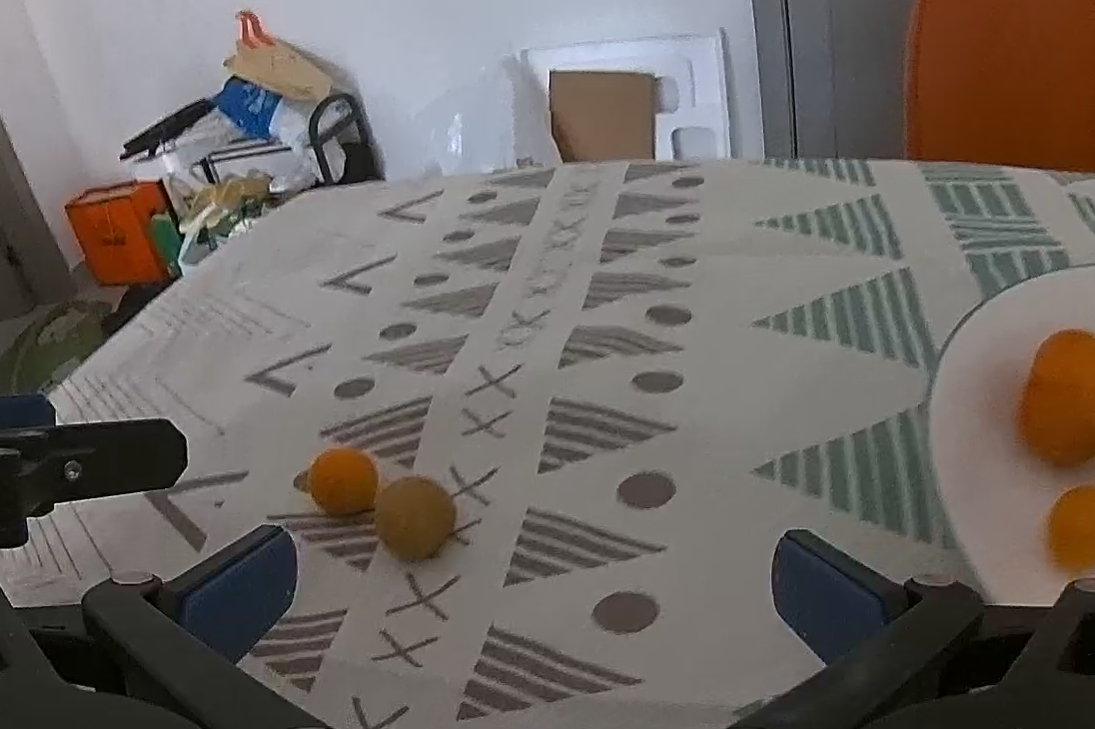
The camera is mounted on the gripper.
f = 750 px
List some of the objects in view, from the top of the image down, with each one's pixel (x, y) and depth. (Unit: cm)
1. cardboard box: [596, 116]; 163.0 cm
2. white plastic bag: [498, 119]; 156.2 cm
3. white plastic bag: [295, 134]; 169.2 cm
4. orange box: [110, 225]; 219.9 cm
5. small orange fruit: [342, 481]; 25.2 cm
6. brown round fruit: [416, 516]; 23.2 cm

